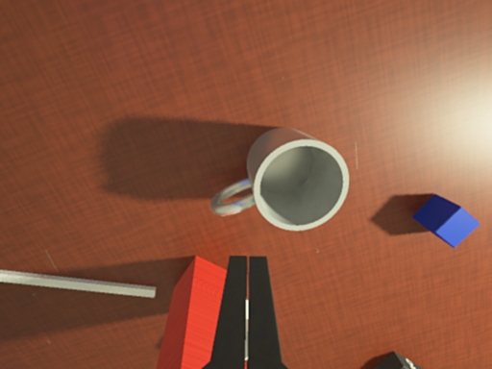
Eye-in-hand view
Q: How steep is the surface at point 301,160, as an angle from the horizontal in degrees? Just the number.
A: 0
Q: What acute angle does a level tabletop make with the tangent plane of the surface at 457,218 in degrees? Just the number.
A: 1
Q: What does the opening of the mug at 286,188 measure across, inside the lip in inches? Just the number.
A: 2.6
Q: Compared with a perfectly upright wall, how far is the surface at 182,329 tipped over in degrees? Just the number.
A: 0
